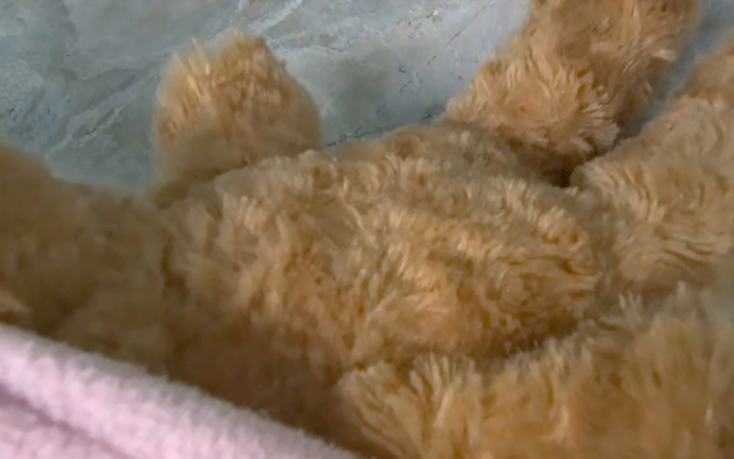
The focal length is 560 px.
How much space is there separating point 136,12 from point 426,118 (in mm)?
212

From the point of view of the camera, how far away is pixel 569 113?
6.82 inches

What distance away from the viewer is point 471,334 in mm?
119

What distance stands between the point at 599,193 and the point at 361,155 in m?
0.06

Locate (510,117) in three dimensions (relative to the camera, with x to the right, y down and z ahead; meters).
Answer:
(0.048, -0.034, 0.177)

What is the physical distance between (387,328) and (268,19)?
0.786 feet

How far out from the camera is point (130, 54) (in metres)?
0.35

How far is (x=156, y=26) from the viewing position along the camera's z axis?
350 millimetres

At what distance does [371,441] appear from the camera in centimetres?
9.8

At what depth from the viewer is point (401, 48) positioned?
274 mm

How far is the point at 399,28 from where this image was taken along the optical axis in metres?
0.28

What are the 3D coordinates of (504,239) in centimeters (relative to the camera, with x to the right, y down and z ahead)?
(3.2, 0.2, 12.6)

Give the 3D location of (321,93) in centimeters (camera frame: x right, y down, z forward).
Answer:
(-1.9, -6.3, 28.1)

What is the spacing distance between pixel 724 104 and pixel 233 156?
14.6 cm

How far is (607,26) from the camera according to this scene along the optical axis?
17.7 cm

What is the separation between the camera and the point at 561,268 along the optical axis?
0.413 feet
